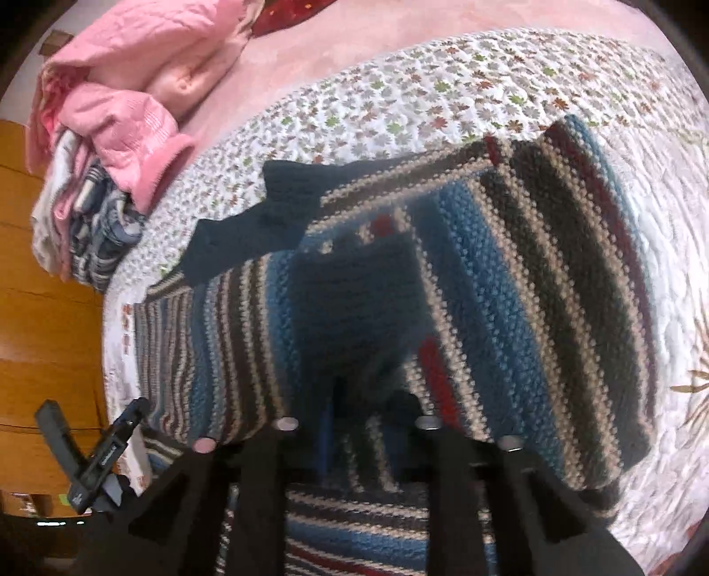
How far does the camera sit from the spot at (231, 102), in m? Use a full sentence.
Looking through the camera, the spot at (231, 102) is about 0.325 meters away.
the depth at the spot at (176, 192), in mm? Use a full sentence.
The spot at (176, 192) sits 325 millimeters from the camera.
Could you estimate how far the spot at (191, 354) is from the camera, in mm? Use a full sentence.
The camera sees the spot at (191, 354) at a depth of 217 millimeters.
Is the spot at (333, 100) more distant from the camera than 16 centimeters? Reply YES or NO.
YES.
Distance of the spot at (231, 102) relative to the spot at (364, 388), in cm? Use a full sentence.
The distance separating the spot at (364, 388) and the spot at (231, 102) is roughly 46.5 centimeters.
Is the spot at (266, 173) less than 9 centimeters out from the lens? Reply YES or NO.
NO.
